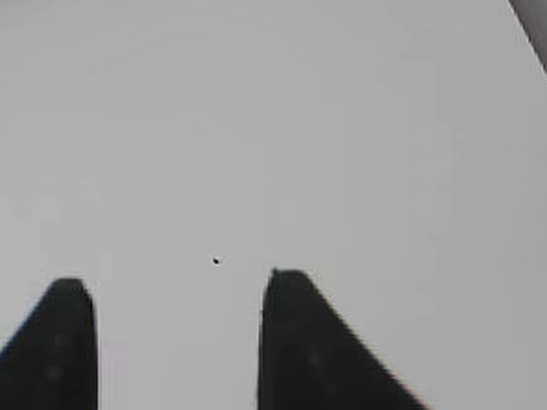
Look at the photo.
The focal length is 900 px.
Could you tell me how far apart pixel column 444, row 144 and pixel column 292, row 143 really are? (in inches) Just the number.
2.9
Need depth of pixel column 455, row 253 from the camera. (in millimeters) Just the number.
408
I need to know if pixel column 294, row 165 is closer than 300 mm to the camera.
No.
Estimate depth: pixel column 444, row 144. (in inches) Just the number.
17.5
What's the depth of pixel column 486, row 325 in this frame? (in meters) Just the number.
0.390
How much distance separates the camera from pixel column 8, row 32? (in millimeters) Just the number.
455
